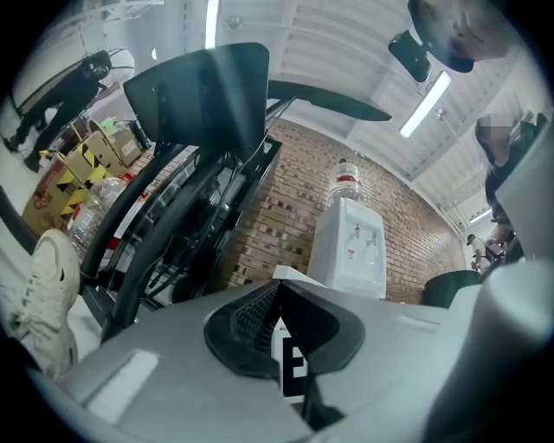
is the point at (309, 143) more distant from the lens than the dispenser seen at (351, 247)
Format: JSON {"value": true}
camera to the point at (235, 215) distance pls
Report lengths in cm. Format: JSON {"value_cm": 41.6}
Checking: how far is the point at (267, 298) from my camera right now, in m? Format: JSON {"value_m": 0.087}
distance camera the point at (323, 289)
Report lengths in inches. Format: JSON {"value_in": 3.6}
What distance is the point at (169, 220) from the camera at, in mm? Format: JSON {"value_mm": 218}
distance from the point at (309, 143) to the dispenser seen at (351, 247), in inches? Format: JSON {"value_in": 57.1}
